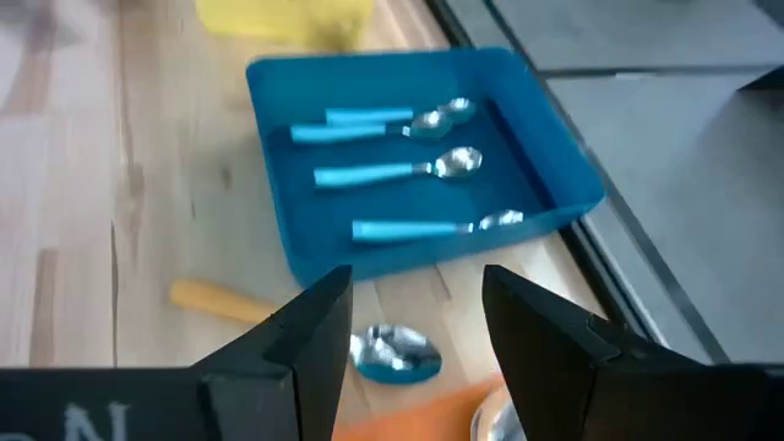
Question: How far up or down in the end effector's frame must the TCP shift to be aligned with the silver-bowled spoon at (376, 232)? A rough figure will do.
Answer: Down: 7 cm

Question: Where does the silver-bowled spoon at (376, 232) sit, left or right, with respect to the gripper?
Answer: Left

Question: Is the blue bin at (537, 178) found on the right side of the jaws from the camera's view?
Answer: Yes

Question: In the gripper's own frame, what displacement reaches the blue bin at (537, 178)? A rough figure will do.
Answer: Right: 13 cm, down: 4 cm and forward: 27 cm

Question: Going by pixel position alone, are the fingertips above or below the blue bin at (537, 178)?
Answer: Below

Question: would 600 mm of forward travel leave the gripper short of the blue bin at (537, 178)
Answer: No

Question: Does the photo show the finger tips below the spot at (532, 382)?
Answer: No

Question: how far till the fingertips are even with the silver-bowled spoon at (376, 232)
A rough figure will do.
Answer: Around 20 cm

